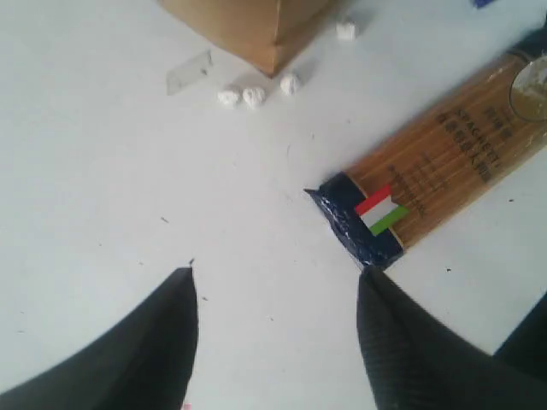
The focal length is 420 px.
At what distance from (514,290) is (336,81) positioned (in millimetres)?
237

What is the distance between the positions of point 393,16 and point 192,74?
0.191m

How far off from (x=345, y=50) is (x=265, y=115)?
0.095 metres

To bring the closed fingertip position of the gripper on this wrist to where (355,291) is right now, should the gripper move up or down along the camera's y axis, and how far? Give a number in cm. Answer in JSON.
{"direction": "down", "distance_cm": 5.7}

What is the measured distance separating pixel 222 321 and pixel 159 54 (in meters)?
0.237

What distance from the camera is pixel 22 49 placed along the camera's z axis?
373mm

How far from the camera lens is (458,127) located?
13.85 inches

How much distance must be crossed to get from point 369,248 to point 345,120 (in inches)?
4.53

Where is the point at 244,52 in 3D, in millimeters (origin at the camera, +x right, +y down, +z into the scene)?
(-23, -110, 348)

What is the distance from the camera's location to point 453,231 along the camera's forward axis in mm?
367

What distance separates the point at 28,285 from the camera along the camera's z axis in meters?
0.346

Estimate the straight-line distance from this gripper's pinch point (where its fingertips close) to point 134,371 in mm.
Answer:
56

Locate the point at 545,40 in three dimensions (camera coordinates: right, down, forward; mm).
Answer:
(238, -127, 369)

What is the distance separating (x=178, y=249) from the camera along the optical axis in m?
0.353

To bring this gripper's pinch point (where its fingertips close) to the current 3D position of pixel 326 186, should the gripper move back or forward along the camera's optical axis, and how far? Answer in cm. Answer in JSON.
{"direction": "forward", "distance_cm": 23.0}

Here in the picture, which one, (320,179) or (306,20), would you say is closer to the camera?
(306,20)

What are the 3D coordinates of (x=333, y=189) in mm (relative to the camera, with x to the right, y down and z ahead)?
(50, 3, 346)

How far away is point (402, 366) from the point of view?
0.083 metres

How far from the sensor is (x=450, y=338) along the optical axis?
81mm

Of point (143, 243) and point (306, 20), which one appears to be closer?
point (306, 20)

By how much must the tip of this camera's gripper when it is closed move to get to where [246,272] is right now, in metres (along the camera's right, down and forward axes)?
(-0.024, 0.041, 0.234)

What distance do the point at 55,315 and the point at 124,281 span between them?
2.37 inches

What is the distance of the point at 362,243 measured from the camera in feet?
1.107

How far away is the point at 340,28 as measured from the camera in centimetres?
37.8

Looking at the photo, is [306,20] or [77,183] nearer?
[306,20]
